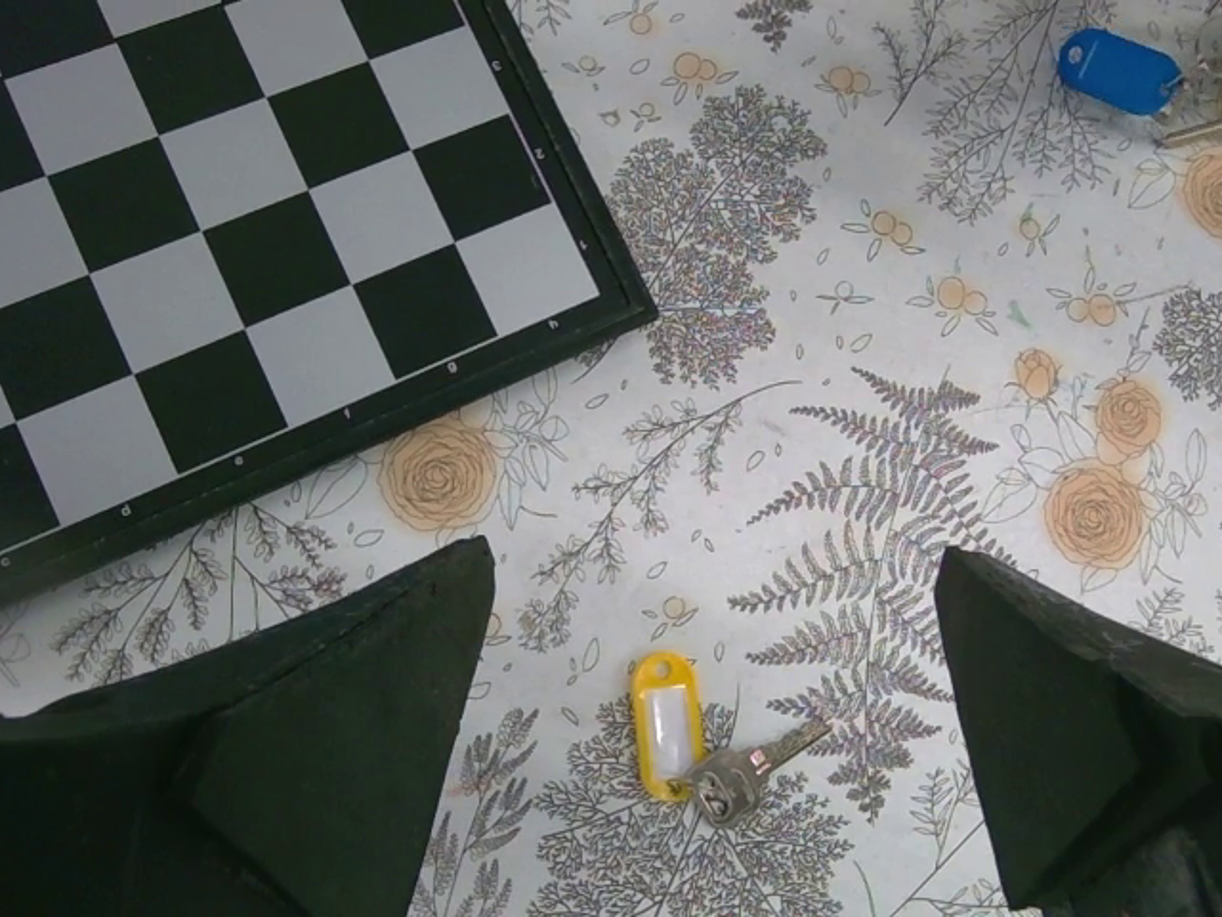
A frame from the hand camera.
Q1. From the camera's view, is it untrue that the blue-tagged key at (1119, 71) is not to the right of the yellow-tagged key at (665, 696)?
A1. yes

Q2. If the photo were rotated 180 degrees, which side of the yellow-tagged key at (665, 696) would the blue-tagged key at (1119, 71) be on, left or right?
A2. left

